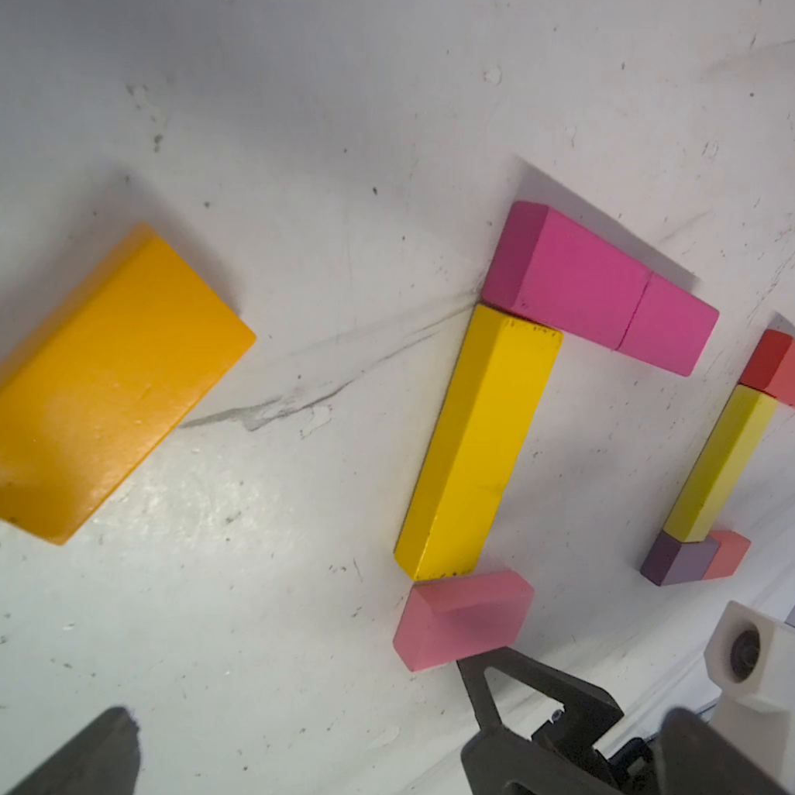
the pink block at (464,621) separation from fingertips	115 mm
the orange block at (87,387) offset from the fingertips along pointing direction	32 mm
EE vertical move in image to aim at the orange block at (87,387)	up
